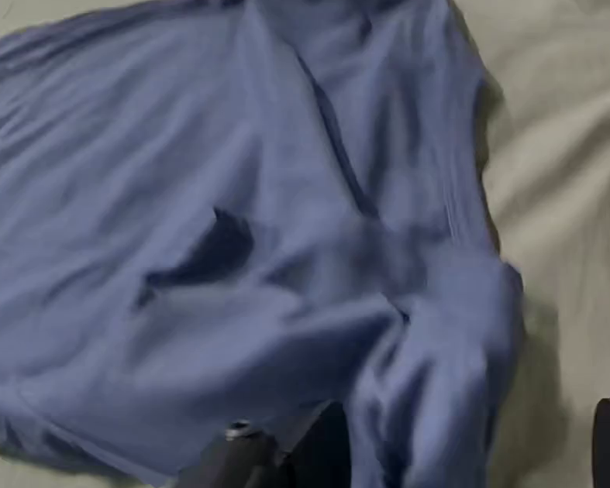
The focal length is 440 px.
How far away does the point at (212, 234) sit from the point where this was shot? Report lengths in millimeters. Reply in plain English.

The point at (212, 234) sits about 214mm away.

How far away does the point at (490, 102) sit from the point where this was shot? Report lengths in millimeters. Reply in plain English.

The point at (490, 102) sits about 253mm away.

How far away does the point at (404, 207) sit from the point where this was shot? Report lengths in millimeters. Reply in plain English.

The point at (404, 207) sits about 214mm away.

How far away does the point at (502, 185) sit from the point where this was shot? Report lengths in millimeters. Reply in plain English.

The point at (502, 185) sits about 211mm away.

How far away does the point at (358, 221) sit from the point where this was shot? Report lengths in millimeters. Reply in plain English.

The point at (358, 221) sits about 195mm away.

